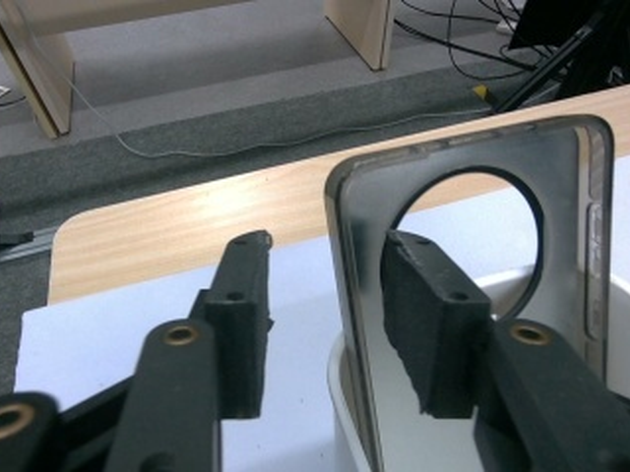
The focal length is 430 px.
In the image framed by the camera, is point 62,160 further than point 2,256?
Yes

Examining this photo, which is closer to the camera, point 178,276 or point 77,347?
point 77,347

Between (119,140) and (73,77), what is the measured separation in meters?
0.532

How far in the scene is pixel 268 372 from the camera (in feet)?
0.698

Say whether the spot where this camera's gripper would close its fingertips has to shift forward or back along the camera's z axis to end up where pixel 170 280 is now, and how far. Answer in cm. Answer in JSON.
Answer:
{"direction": "forward", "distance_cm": 13.7}

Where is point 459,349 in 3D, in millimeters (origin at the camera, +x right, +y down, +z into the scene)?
(24, 19, 73)

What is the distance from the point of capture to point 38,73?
1320mm

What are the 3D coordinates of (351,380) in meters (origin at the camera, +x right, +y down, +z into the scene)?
(0.008, 0.034, 0.100)

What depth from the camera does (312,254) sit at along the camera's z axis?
10.17 inches

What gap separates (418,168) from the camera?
0.095 m

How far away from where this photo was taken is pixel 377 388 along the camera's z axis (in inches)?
3.95

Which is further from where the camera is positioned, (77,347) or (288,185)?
(288,185)

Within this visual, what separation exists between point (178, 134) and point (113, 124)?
0.260 metres

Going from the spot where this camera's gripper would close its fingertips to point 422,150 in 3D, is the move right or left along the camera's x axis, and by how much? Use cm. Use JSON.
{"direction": "right", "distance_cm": 2.0}

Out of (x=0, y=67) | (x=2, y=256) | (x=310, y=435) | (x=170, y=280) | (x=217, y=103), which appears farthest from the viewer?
(x=0, y=67)

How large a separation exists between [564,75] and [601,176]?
60.26 inches

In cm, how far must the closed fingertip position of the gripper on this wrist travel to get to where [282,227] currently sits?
19.0

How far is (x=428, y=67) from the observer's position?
1.703 meters

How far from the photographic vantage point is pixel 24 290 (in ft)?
3.427

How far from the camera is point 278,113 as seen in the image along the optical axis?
1.523m

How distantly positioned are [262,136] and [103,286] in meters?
1.222

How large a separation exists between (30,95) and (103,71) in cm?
49.3

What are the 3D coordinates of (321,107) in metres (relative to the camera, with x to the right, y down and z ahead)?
(0.023, -0.464, 1.541)

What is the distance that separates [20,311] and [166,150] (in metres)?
0.657

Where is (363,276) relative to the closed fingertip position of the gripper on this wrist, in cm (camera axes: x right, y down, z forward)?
(0.7, 0.1, -1.7)

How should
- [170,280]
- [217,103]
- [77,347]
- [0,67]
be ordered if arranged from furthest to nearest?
[0,67], [217,103], [170,280], [77,347]

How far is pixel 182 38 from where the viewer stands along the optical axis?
75.63 inches
